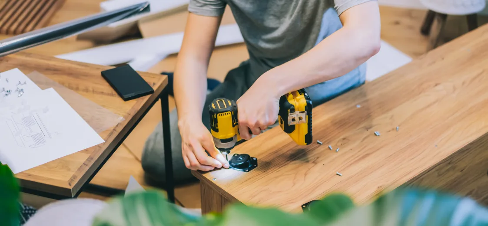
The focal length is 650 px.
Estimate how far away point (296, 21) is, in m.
1.37
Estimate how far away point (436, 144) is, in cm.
125.5
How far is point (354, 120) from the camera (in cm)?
133.5
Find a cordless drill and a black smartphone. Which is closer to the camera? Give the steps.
Cordless drill: pixel (286, 119), depth ≈ 117.4 cm
Black smartphone: pixel (127, 82), depth ≈ 137.7 cm
Comparison: 117.4 < 137.7
Closer to the camera: cordless drill
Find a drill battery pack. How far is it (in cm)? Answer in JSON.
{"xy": [297, 116], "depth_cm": 116.9}
